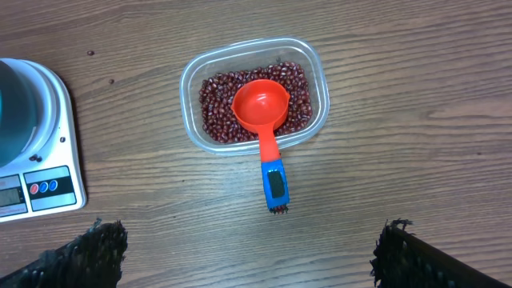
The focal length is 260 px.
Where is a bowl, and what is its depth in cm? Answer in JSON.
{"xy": [246, 55], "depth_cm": 29.3}
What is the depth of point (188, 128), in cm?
28.3
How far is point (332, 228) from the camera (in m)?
0.335
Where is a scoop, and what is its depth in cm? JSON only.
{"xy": [262, 97], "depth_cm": 32.0}
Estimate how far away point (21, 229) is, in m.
0.376
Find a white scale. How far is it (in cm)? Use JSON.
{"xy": [42, 184], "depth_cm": 35.5}
